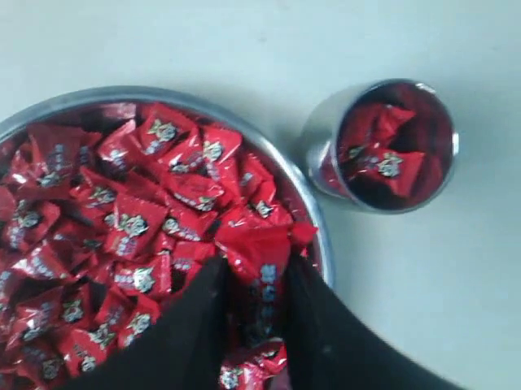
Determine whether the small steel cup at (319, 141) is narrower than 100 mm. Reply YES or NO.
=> YES
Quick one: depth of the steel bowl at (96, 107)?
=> 223 mm
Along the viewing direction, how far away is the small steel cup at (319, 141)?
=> 216 mm
